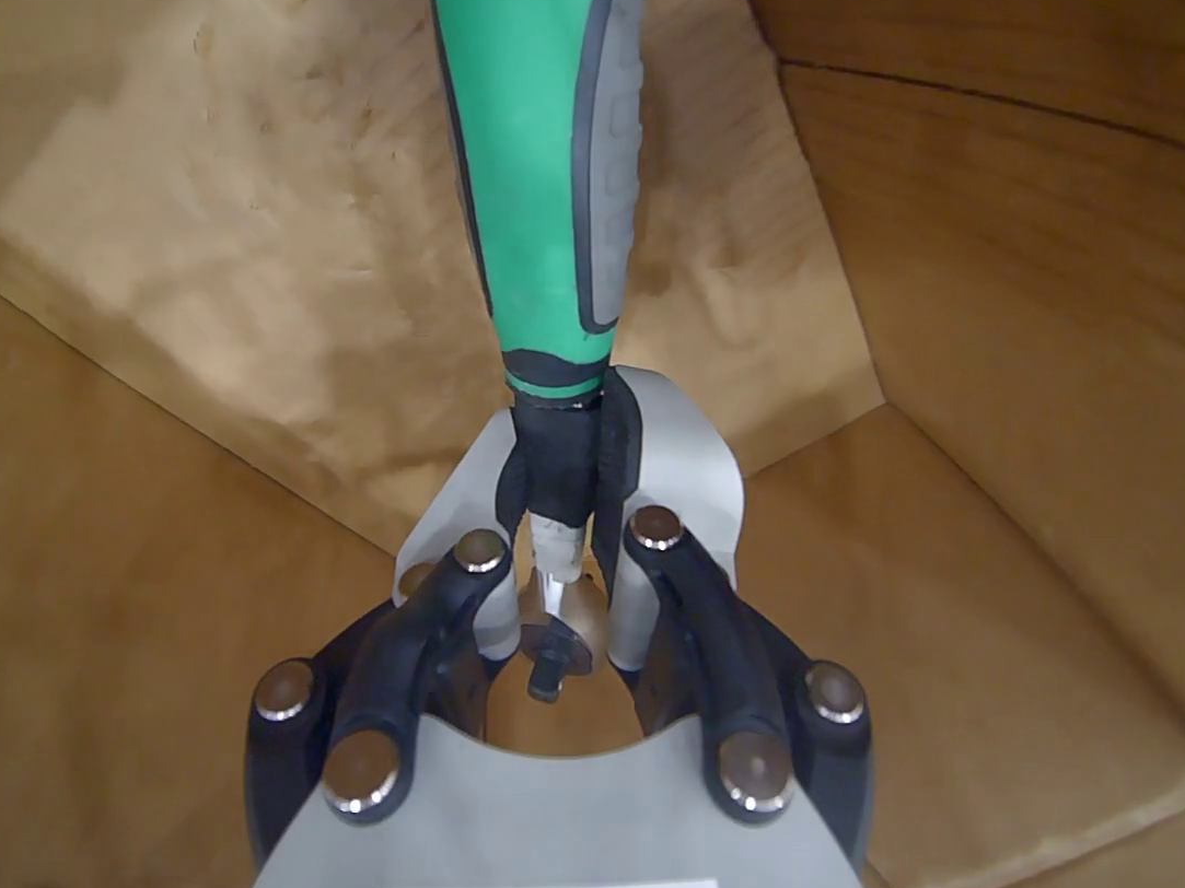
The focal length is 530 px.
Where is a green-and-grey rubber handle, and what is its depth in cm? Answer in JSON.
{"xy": [538, 59], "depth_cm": 6.8}
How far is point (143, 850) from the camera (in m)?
0.11
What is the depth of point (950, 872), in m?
0.13
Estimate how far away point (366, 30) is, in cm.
13.0
